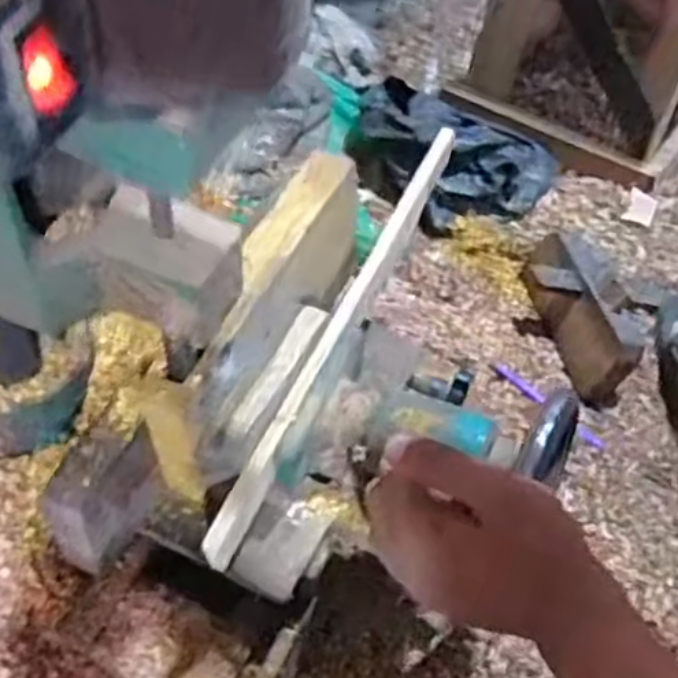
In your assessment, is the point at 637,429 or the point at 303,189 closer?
the point at 303,189

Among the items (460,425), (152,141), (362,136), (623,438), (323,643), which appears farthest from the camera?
(362,136)

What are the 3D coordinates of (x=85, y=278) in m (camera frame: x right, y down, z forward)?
(-0.114, -0.027, 0.405)

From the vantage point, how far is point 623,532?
2.540 ft

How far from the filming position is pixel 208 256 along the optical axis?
406 mm

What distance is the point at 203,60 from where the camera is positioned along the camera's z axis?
0.272 metres

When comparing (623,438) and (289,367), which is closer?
(289,367)

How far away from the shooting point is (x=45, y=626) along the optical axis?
22.54 inches

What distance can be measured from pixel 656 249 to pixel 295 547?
59.4cm

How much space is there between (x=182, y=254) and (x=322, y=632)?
14.56 inches

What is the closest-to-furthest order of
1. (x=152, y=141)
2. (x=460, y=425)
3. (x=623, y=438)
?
(x=152, y=141)
(x=460, y=425)
(x=623, y=438)

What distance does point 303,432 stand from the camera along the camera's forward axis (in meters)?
0.544

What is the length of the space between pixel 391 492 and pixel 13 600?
11.14 inches

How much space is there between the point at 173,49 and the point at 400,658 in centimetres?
52.6

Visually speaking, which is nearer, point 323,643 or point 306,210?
point 306,210

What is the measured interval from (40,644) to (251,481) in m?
0.187

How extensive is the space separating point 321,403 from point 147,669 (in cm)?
20.6

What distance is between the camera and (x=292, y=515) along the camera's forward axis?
0.576 m

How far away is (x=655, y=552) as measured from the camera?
77.2 cm

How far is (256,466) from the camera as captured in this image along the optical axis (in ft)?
1.718

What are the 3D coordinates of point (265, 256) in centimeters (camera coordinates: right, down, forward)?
(-4.4, -4.9, 53.8)

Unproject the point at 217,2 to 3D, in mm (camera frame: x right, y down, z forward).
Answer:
(-35, -95, 260)

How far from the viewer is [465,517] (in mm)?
438
